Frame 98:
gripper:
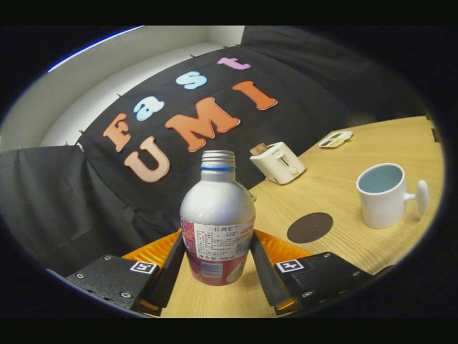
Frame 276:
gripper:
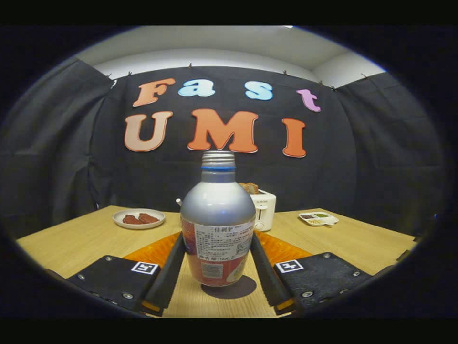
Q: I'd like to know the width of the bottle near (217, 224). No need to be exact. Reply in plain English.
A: Somewhere near 6 cm.
